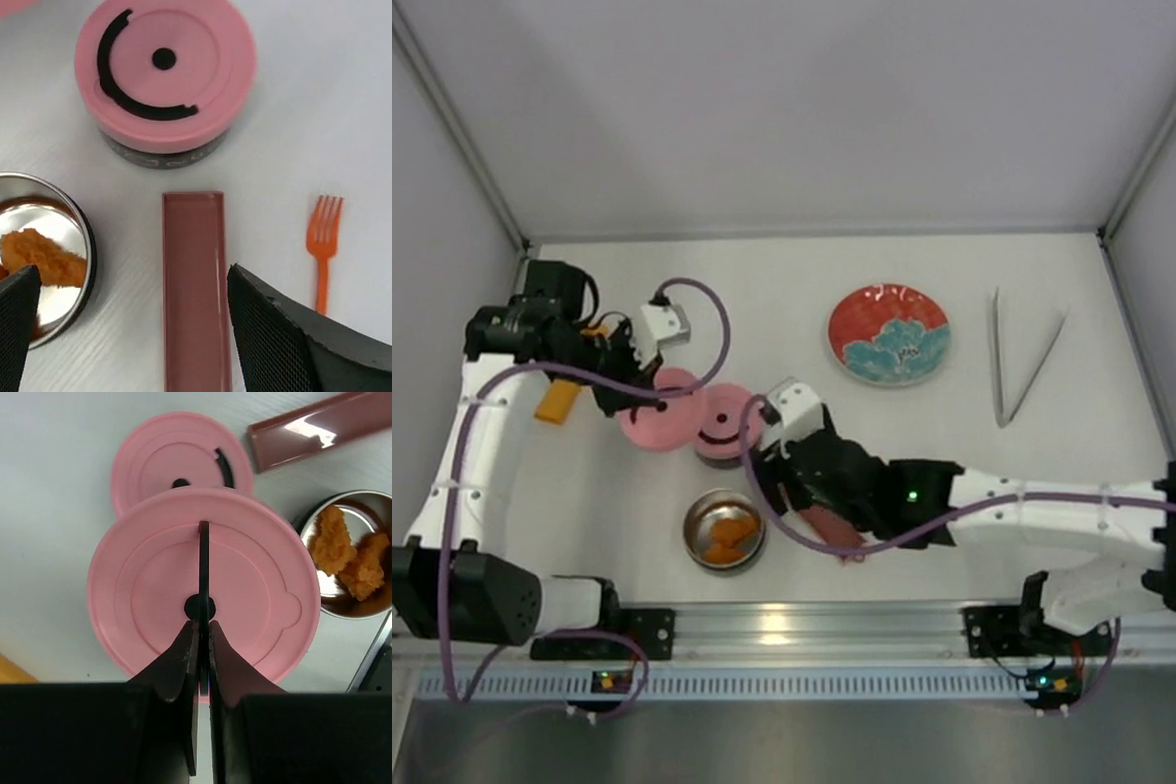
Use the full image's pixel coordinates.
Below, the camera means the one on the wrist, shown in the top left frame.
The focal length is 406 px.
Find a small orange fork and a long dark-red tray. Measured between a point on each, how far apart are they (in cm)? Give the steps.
Small orange fork: pixel (322, 246), depth: about 30.9 cm
Long dark-red tray: pixel (195, 318), depth: about 30.3 cm
Offset in the image plane: about 11.2 cm
Depth offset = 30.9 - 30.3 = 0.6 cm
Total distance = sqrt(offset in the image plane^2 + depth offset^2) = sqrt(11.2^2 + 0.6^2) = 11.2 cm
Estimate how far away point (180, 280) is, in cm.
30.9
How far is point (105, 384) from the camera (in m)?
0.30
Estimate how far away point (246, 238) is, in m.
0.32
